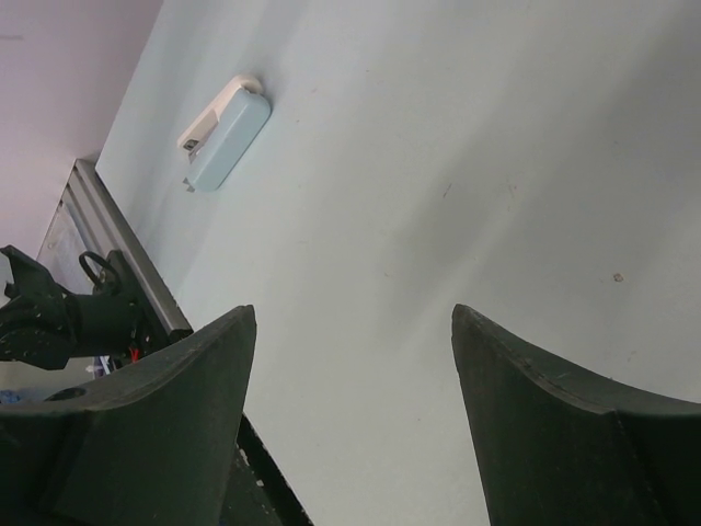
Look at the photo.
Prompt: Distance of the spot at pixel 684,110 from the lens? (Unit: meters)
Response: The camera is 0.198 meters from the spot at pixel 684,110.

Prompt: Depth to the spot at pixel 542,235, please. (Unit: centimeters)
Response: Around 22.7 centimeters.

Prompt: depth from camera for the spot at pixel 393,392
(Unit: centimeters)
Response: Looks like 26.9 centimeters.

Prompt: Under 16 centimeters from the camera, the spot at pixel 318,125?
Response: no

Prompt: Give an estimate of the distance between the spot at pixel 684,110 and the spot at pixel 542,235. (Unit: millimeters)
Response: Looks like 83 millimeters.

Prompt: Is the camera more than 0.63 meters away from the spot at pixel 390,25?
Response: no

